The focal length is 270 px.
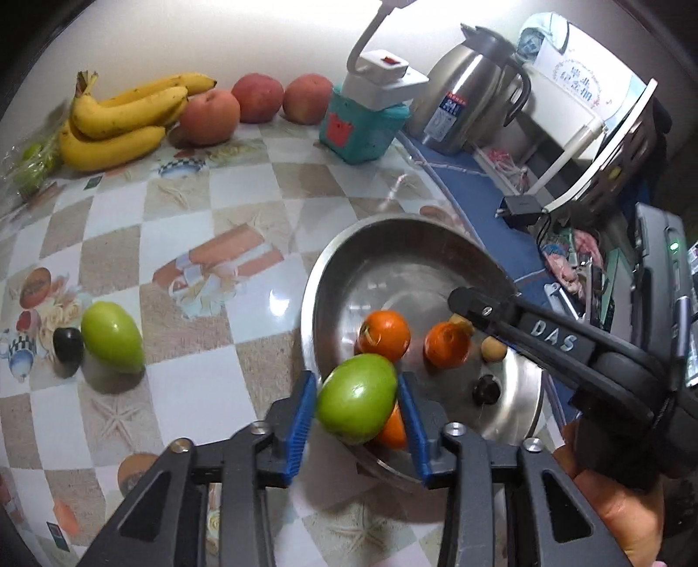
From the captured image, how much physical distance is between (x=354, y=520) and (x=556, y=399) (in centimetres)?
28.2

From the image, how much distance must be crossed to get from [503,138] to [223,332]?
81.5 cm

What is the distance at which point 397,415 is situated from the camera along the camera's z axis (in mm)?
152

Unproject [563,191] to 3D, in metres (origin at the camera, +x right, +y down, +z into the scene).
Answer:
(0.641, -0.352, 0.571)

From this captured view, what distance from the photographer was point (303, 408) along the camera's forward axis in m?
0.093

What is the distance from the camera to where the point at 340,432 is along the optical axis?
0.360 feet

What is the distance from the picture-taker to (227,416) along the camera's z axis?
0.146 m

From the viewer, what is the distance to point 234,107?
0.215m

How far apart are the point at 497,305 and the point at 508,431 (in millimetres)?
135

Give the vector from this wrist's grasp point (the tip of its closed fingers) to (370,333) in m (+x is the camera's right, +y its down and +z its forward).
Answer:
(0.011, -0.017, 0.043)

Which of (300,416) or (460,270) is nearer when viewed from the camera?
(300,416)

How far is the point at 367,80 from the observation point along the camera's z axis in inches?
7.50

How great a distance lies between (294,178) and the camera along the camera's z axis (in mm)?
251

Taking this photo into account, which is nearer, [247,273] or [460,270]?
[247,273]

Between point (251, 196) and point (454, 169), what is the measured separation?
0.354 m

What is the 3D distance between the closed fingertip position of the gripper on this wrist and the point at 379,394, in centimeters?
2.0

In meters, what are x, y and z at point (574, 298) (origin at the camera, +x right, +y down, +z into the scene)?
(0.359, -0.014, 0.326)

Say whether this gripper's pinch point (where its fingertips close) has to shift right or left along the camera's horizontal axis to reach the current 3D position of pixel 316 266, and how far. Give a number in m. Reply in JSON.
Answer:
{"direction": "left", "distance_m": 0.024}

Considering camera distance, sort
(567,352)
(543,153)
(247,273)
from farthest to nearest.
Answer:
(543,153) > (247,273) > (567,352)

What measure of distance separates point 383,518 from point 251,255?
0.222 m

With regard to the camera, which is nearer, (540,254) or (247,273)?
(247,273)

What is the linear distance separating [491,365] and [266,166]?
30.8 centimetres

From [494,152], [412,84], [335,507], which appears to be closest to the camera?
[335,507]

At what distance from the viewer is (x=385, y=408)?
0.116m

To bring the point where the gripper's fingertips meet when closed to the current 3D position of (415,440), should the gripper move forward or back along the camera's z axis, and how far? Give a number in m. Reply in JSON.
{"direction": "back", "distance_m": 0.047}

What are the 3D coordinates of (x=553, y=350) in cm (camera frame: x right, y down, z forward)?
(7.5, 1.6, 7.9)

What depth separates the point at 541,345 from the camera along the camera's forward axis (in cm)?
8.4
